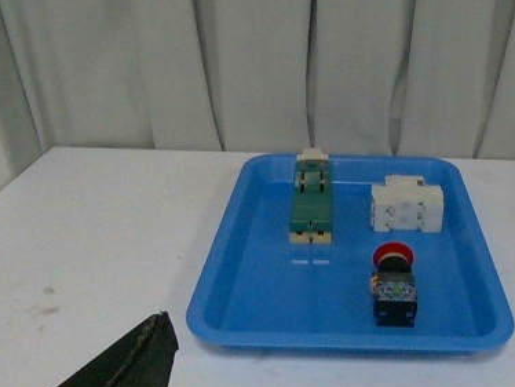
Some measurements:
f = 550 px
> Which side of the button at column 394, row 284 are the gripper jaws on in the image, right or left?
Left.
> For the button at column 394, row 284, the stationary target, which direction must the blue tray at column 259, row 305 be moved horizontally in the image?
Right.
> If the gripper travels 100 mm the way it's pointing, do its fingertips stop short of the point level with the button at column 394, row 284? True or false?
True.
